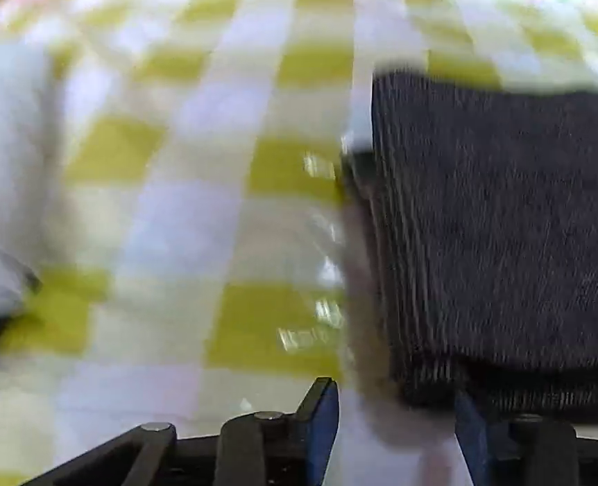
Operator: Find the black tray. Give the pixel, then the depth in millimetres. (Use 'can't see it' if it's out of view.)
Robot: can't see it
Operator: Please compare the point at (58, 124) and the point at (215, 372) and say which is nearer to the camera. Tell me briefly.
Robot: That's the point at (215, 372).
